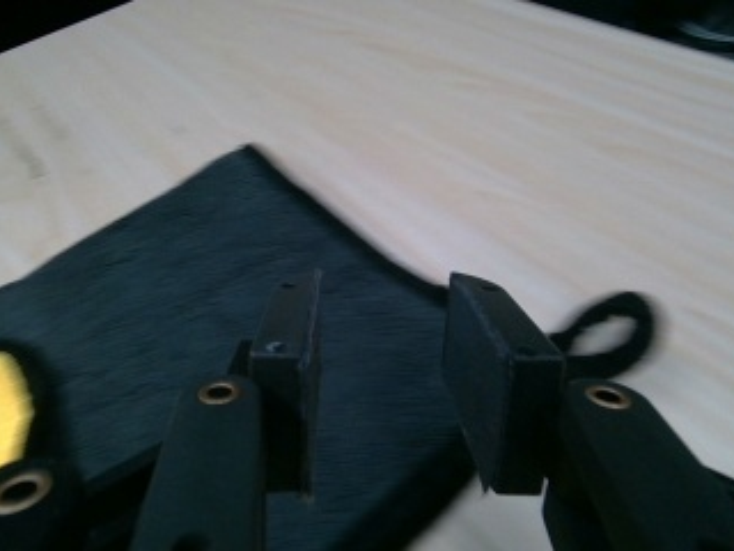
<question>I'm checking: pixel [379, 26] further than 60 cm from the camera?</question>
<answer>No.</answer>
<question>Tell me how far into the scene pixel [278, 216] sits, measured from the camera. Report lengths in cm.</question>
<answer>It's about 22.7 cm away.</answer>
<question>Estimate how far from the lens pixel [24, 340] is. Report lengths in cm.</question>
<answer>19.6 cm, roughly.</answer>
